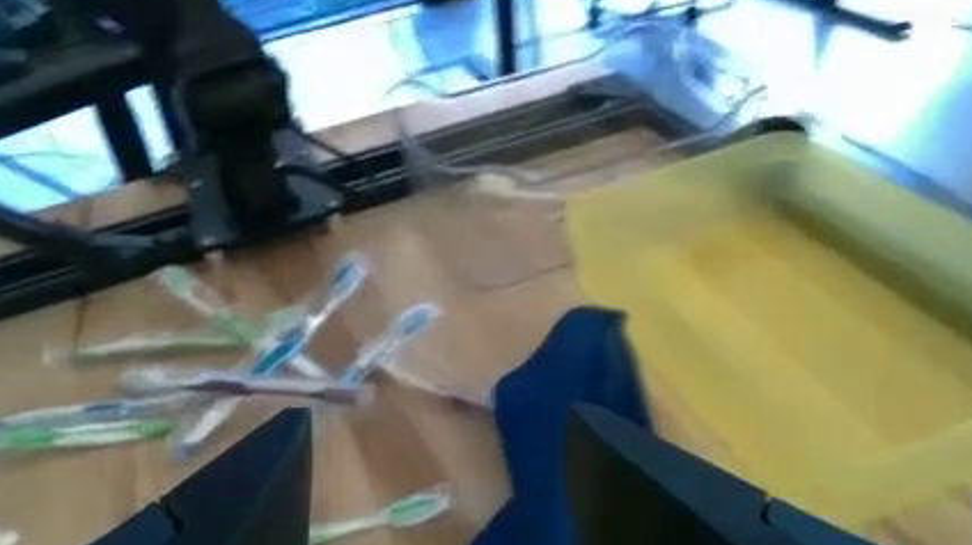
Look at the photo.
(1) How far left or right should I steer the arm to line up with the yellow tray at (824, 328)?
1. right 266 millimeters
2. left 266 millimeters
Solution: 1
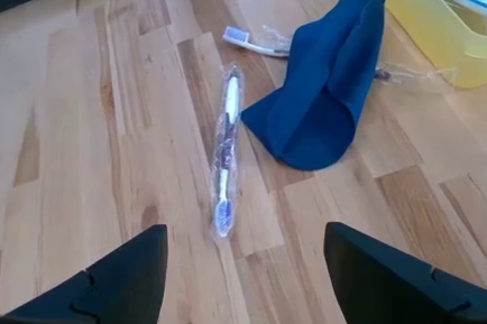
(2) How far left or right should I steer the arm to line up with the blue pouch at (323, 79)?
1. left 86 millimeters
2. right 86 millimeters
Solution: 2
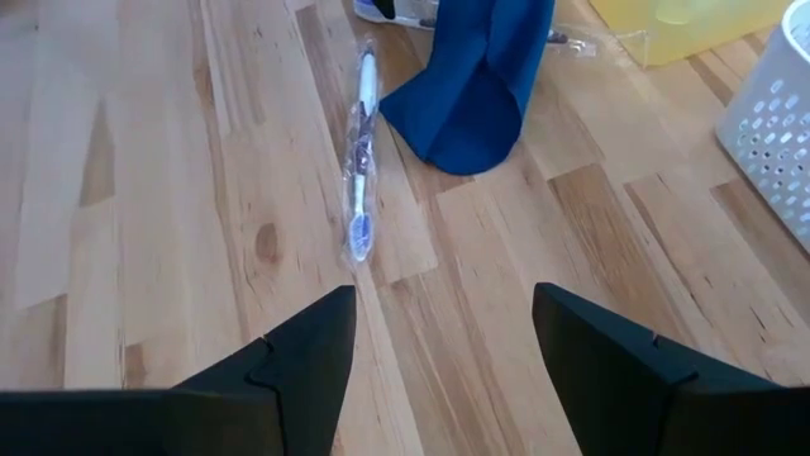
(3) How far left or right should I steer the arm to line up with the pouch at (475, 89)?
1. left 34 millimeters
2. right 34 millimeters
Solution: 2
